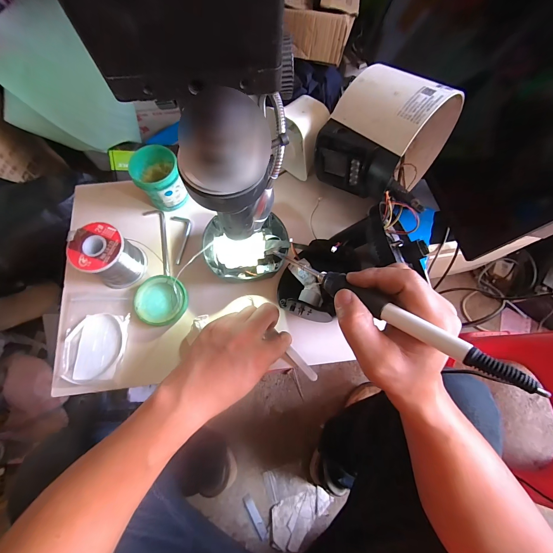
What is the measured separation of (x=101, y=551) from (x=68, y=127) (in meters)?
0.735

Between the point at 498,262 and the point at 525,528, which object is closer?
the point at 525,528

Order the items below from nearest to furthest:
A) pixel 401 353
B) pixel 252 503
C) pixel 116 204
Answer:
pixel 401 353, pixel 116 204, pixel 252 503

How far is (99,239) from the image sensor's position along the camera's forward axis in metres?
0.324

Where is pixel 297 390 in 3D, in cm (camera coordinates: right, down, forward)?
(5.8, 31.2, 75.6)

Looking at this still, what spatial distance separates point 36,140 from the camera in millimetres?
771

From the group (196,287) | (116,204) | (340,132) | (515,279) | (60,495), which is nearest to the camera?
(60,495)

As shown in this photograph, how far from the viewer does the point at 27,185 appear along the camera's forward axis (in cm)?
59.9

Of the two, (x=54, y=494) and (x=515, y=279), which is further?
(x=515, y=279)

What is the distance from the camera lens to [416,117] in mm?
283

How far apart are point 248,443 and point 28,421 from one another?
1.545ft

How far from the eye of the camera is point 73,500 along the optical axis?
0.233 metres

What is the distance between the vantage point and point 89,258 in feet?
1.036

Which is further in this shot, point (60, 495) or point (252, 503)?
point (252, 503)

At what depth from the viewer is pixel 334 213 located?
0.406m

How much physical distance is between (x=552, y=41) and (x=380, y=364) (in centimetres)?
154.8

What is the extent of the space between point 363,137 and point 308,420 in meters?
0.686

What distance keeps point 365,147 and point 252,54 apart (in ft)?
0.829

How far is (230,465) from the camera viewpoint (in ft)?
2.183

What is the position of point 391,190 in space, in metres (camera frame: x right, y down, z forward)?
(0.140, -0.105, 0.337)

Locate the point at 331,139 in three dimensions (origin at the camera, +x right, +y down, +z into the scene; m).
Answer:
(0.065, -0.163, 0.327)

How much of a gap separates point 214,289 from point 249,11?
0.318 m

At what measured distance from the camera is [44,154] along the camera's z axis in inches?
31.56
